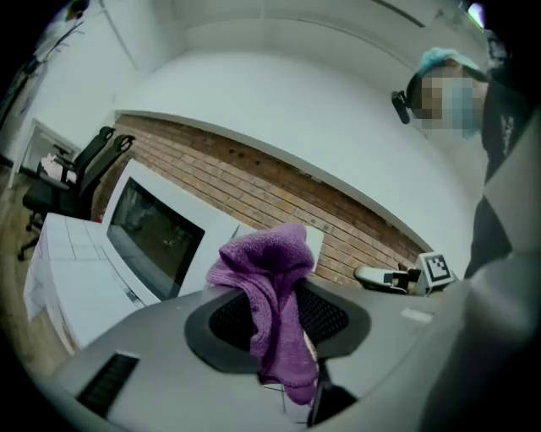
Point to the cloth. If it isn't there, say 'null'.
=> (x=271, y=295)
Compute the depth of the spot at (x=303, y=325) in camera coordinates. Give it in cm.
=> The camera is 9.0 cm from the spot at (x=303, y=325).
